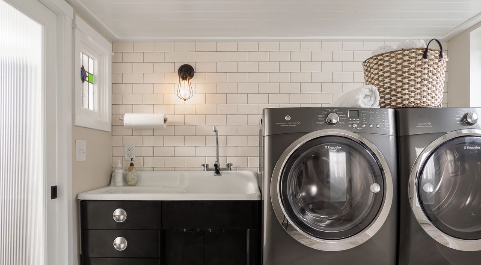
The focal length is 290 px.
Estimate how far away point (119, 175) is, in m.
2.30
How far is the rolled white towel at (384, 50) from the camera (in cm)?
182.4
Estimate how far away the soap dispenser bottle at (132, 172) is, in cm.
231.2
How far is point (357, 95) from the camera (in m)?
1.67
